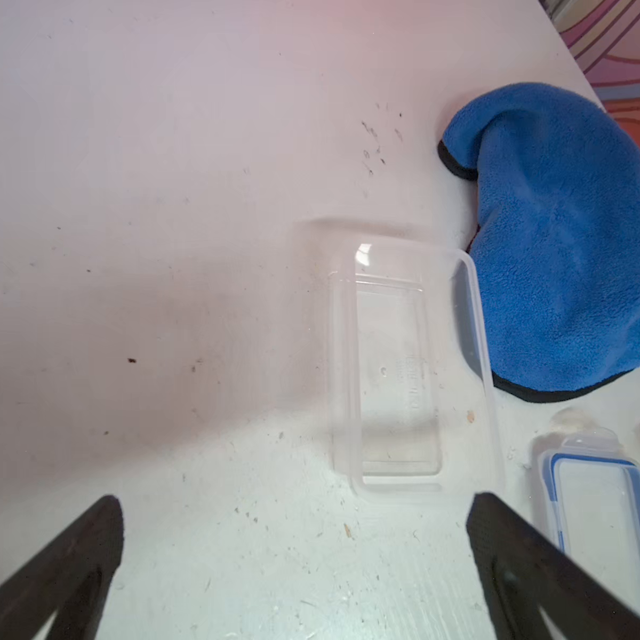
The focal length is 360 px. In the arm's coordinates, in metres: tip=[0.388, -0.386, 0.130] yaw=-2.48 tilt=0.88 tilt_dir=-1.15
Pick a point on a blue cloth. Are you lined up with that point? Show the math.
Blue cloth: at (568, 249)
Going straight down, the gripper lands at: (240, 492)
Error right in the image: about 0.227 m
Error up in the image: about 0.150 m
Image right, in the arm's axes = (cos(yaw), sin(yaw)) = (cos(-2.48), sin(-2.48)) = (-0.789, -0.614)
Image up, in the arm's axes = (-sin(yaw), cos(yaw)) = (0.614, -0.789)
Move = error right * image right + error up * image up = 0.227 * (-0.789, -0.614) + 0.150 * (0.614, -0.789) = (-0.087, -0.258) m
Goal = tip + move = (0.388, -0.386) + (-0.087, -0.258) = (0.301, -0.644) m
Distance to move = sqrt((-0.087)^2 + (-0.258)^2) = 0.272 m
Lined up (within 0.02 m)? 0.272 >= 0.02, so no
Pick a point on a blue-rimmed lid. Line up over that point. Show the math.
Blue-rimmed lid: at (601, 532)
Going straight down, the gripper lands at: (240, 492)
Error right in the image: about 0.239 m
Error up in the image: about -0.028 m
Image right, in the arm's axes = (cos(yaw), sin(yaw)) = (cos(-2.48), sin(-2.48)) = (-0.789, -0.614)
Image up, in the arm's axes = (-sin(yaw), cos(yaw)) = (0.614, -0.789)
Move = error right * image right + error up * image up = 0.239 * (-0.789, -0.614) + (-0.028) * (0.614, -0.789) = (-0.206, -0.125) m
Goal = tip + move = (0.388, -0.386) + (-0.206, -0.125) = (0.182, -0.511) m
Distance to move = sqrt((-0.206)^2 + (-0.125)^2) = 0.241 m
Lined up before the move (within 0.02 m)? 0.241 >= 0.02, so no
